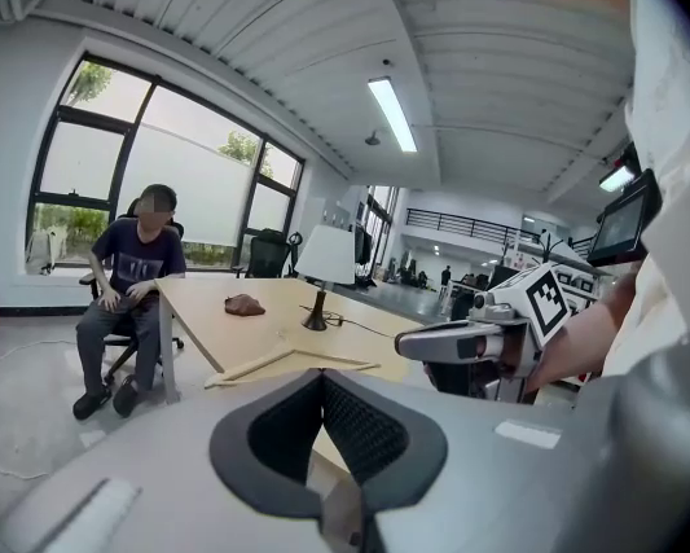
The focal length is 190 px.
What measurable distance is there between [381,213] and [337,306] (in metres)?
4.200

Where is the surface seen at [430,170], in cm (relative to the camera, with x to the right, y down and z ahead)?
(155.3, -185.5, 310.7)

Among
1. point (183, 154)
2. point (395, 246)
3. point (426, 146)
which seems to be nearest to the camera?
point (183, 154)

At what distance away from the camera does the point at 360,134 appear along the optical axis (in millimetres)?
2537

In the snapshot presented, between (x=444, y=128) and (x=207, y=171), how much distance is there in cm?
287.9

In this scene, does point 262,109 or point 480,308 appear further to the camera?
point 262,109

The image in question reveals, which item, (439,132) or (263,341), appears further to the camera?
(439,132)

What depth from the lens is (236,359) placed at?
0.384 m

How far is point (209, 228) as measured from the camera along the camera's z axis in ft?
7.138

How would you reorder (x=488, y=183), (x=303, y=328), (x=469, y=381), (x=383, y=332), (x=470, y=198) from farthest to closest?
(x=470, y=198)
(x=488, y=183)
(x=383, y=332)
(x=303, y=328)
(x=469, y=381)

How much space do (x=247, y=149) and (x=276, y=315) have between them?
2.762 m

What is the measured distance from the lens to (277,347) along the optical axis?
1.616 feet

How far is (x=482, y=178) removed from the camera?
2801mm

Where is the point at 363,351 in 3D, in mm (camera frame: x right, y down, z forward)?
(62, 242, 611)

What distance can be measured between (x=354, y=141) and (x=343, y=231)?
2.996 m

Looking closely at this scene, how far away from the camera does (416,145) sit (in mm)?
2029

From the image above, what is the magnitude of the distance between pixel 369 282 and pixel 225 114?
450.3cm

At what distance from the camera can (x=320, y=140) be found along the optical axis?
2.837m

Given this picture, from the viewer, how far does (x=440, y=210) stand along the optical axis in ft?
14.316

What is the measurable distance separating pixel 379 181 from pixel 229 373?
4061 mm

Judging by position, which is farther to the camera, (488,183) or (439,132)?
(488,183)

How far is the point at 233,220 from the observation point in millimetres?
2446

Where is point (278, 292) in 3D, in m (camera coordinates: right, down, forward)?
(-0.359, 0.087, 1.019)
